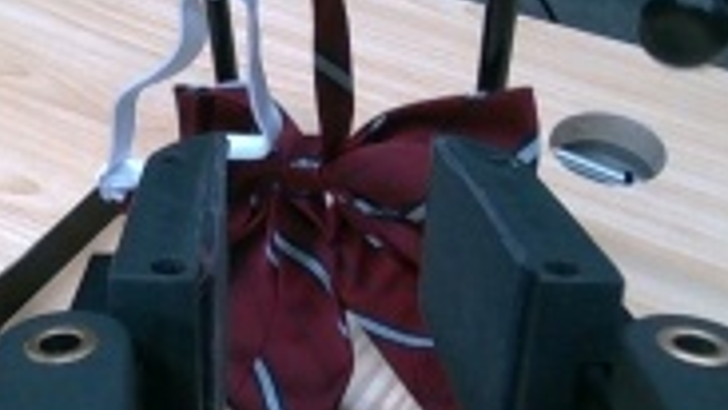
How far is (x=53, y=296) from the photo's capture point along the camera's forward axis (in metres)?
0.32

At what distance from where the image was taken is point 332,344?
0.28 meters

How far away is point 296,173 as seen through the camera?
25.1cm

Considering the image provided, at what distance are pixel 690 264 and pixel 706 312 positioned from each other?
0.078 ft

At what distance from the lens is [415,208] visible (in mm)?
232

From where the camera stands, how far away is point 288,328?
28.2cm

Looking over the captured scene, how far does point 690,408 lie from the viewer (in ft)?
0.22

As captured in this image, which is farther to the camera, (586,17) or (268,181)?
(586,17)

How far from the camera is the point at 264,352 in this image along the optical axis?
283 millimetres

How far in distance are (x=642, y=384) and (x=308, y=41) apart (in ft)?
1.32

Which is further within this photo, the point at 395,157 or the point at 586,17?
the point at 586,17

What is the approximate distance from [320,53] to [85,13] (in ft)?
0.99

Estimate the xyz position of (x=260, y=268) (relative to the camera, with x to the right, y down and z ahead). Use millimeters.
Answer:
(-34, 21, 281)

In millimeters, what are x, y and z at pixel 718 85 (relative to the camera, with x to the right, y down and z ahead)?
(167, -58, 435)

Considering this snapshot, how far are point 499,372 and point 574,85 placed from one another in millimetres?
367

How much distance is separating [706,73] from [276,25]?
217 mm

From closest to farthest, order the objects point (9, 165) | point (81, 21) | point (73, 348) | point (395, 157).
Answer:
point (73, 348)
point (395, 157)
point (9, 165)
point (81, 21)

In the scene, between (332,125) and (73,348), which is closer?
(73,348)

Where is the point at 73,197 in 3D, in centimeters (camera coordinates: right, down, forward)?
(-12.8, -0.3, 36.8)

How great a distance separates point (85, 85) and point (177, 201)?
1.196 ft

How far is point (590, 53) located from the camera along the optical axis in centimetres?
45.3

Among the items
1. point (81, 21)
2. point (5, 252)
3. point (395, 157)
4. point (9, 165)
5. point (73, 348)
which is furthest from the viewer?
point (81, 21)

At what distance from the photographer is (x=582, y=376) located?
0.263 ft
